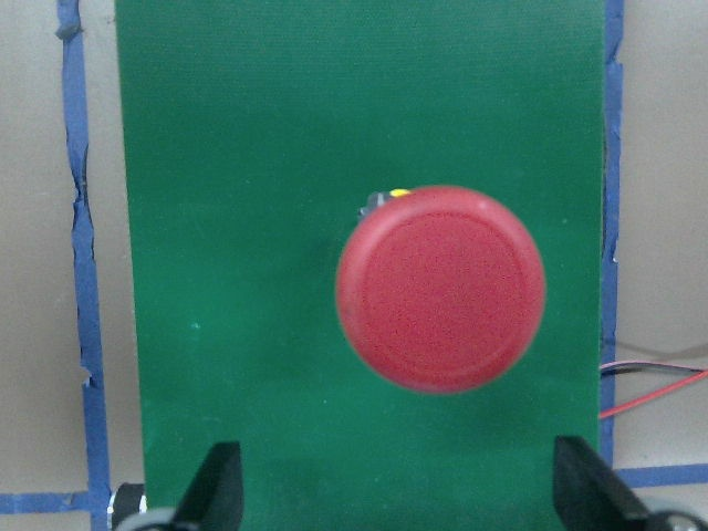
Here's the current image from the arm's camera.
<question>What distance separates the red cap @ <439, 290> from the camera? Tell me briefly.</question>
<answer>The red cap @ <439, 290> lies at roughly 5.7 in from the camera.</answer>
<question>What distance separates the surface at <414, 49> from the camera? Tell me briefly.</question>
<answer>The surface at <414, 49> lies at roughly 6.3 in from the camera.</answer>
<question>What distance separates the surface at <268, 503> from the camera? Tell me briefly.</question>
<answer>The surface at <268, 503> lies at roughly 6.6 in from the camera.</answer>
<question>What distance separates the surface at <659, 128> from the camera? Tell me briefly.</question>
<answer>The surface at <659, 128> lies at roughly 9.1 in from the camera.</answer>
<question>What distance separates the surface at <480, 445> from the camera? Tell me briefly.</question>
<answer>The surface at <480, 445> lies at roughly 6.6 in from the camera.</answer>
